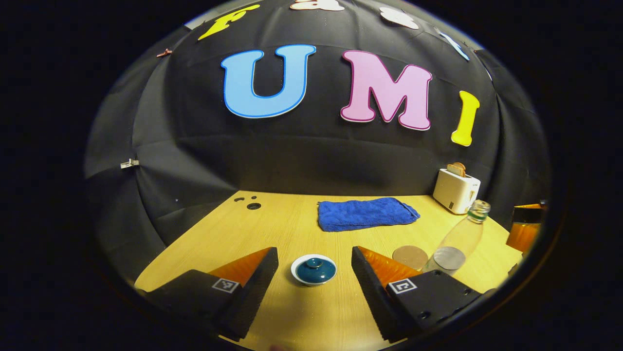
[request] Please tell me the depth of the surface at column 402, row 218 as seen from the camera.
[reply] approximately 45.2 centimeters
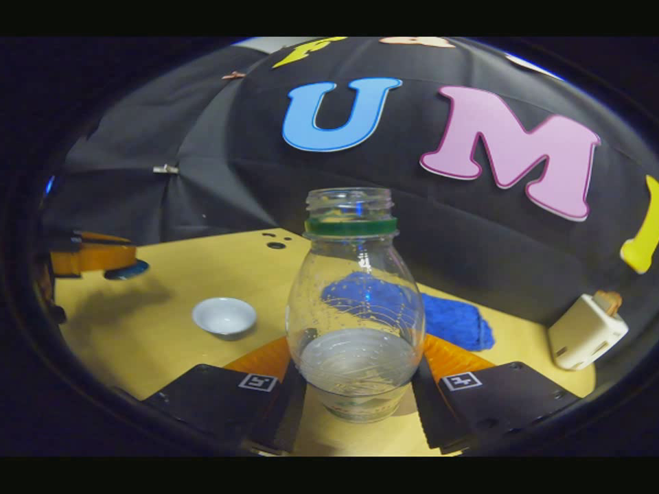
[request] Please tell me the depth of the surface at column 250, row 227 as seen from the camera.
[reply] approximately 73.2 centimeters
